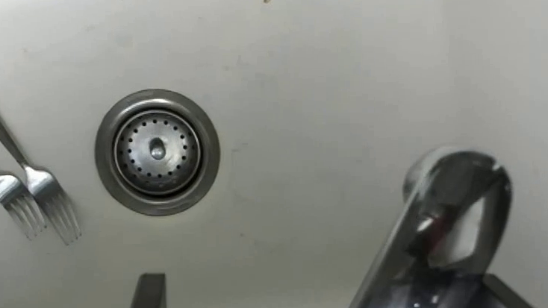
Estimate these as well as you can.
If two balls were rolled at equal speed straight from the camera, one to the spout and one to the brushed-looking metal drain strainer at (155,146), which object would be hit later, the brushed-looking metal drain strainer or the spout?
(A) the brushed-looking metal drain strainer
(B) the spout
(A)
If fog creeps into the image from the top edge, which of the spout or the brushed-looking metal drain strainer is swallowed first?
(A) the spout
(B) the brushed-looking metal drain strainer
(B)
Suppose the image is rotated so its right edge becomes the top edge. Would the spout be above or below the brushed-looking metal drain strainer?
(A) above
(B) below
(A)
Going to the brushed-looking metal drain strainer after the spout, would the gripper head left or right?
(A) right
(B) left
(B)
